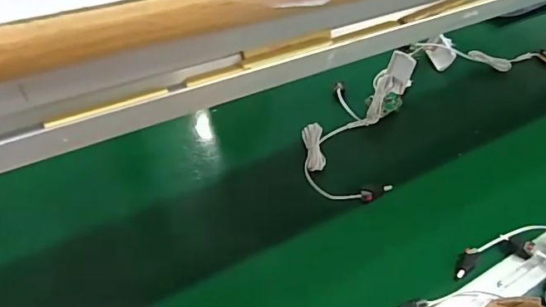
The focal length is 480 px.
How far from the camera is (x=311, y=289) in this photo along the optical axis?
493 millimetres

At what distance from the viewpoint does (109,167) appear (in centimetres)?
75.5

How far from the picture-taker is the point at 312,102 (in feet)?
2.415

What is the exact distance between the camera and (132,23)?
12.3 cm

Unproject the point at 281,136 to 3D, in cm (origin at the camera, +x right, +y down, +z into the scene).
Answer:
(1.5, -2.7, 76.0)

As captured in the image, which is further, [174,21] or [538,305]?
[538,305]

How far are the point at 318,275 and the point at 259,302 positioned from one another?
0.225 feet

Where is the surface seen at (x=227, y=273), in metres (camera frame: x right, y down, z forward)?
(-0.044, 0.118, 0.484)

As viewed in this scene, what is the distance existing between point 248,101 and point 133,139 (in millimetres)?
187

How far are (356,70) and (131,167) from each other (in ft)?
1.244

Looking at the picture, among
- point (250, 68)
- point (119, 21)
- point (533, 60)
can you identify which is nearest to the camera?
point (119, 21)

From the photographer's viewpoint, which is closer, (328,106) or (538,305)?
(538,305)

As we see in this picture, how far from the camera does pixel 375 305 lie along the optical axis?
0.485 metres

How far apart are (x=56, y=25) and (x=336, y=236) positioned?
46.1cm

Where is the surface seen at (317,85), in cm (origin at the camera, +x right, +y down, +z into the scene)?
(7.1, -10.5, 73.5)

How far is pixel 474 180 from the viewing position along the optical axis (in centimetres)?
63.4

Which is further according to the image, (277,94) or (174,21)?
(277,94)

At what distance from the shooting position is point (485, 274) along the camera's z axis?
0.515 meters

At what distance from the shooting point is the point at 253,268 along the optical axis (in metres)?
0.494

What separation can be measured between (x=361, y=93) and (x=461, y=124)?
20.3 centimetres

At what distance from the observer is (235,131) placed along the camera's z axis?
2.575 feet

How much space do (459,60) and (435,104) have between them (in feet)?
0.274

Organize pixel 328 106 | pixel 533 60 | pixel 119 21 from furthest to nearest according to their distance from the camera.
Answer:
pixel 533 60, pixel 328 106, pixel 119 21
